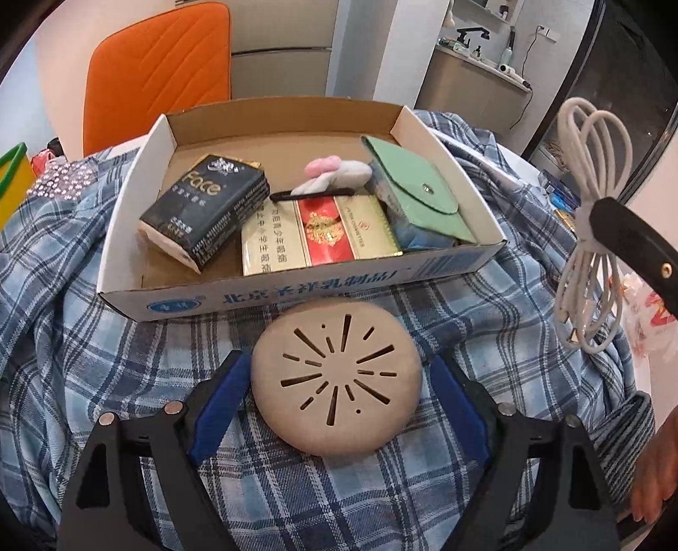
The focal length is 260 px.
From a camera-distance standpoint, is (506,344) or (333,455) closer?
(333,455)

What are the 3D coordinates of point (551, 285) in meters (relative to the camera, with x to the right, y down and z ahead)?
(0.203, 0.007, 0.190)

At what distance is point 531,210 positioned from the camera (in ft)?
0.657

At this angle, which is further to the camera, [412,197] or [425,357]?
[412,197]

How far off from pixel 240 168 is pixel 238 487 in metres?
0.171

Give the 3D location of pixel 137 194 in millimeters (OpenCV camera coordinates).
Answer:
(-137, -56, 134)

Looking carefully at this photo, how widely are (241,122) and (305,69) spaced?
77.5 cm

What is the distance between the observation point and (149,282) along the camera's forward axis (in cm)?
13.5

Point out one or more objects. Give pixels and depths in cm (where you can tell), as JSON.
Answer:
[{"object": "box", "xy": [296, 293], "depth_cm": 13.5}, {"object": "plaid shirt", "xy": [104, 340]}]

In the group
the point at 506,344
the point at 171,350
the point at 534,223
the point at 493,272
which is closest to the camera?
the point at 171,350

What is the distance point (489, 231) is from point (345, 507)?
191 millimetres

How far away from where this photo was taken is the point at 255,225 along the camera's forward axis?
0.461 feet

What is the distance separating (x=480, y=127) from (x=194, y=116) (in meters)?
1.678

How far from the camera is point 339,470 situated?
0.102 metres

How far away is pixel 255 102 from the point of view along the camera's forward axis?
195 millimetres

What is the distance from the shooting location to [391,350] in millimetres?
122

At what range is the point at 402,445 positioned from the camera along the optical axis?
11.2 centimetres

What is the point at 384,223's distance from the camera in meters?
0.157
